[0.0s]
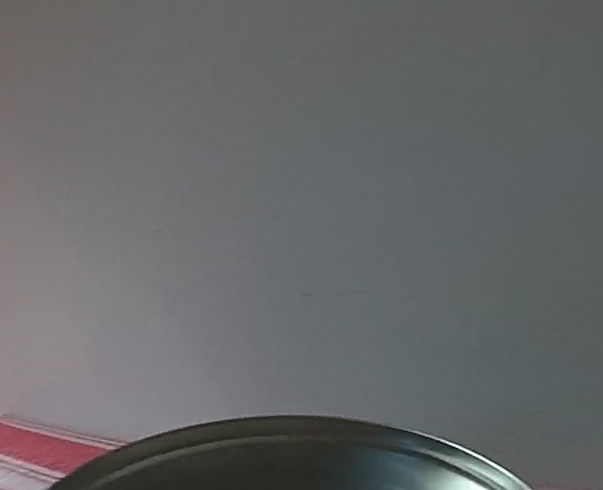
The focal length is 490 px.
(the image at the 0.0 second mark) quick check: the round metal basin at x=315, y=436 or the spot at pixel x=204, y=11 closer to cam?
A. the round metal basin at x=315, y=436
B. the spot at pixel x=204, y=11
A. the round metal basin at x=315, y=436
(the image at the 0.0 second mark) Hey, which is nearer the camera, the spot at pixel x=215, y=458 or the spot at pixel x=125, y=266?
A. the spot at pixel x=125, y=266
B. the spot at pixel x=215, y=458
B. the spot at pixel x=215, y=458
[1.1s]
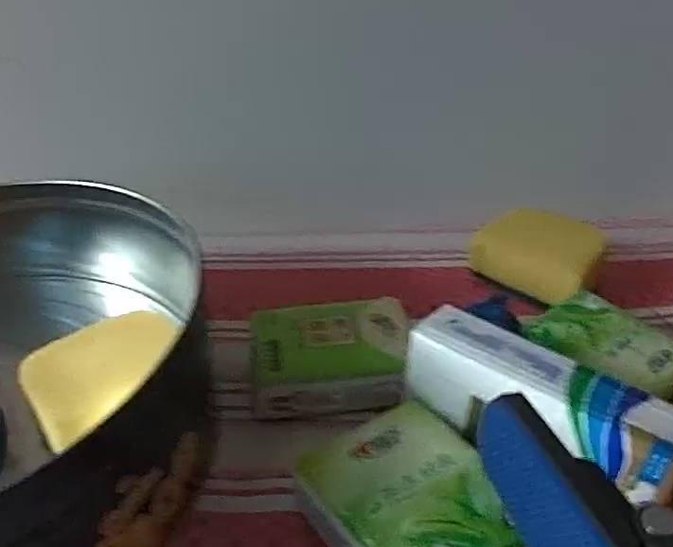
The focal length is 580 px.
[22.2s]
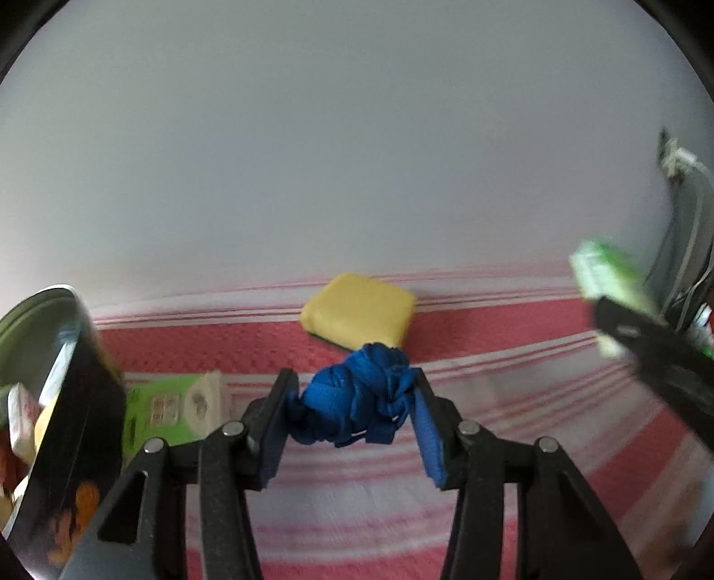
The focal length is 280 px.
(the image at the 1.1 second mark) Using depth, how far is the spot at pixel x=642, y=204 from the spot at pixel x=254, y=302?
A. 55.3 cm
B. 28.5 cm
B. 28.5 cm
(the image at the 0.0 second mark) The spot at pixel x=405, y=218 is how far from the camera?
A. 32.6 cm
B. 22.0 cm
A. 32.6 cm
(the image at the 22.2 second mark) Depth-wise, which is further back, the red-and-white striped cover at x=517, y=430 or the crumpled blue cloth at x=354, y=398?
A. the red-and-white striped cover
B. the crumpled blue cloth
A. the red-and-white striped cover
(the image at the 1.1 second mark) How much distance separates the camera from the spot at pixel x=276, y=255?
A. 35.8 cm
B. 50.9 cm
A. 35.8 cm
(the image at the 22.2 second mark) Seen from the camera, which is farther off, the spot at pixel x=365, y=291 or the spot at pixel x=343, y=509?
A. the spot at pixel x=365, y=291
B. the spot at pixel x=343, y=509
A. the spot at pixel x=365, y=291
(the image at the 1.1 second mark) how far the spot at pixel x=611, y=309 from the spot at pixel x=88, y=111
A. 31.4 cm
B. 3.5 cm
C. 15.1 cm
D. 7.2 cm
A. 31.4 cm
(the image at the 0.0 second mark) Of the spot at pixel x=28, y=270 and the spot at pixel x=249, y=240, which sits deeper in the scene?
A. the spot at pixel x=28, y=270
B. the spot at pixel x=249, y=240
A. the spot at pixel x=28, y=270
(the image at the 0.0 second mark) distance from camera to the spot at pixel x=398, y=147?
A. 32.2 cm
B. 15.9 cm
A. 32.2 cm
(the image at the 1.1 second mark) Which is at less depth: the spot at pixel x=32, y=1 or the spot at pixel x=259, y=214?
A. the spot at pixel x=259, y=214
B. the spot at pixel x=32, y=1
B. the spot at pixel x=32, y=1
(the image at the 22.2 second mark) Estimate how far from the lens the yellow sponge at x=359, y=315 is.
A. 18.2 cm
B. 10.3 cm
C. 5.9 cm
A. 18.2 cm
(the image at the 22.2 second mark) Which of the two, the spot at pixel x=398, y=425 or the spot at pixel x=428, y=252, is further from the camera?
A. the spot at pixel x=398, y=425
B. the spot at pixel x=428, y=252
B. the spot at pixel x=428, y=252
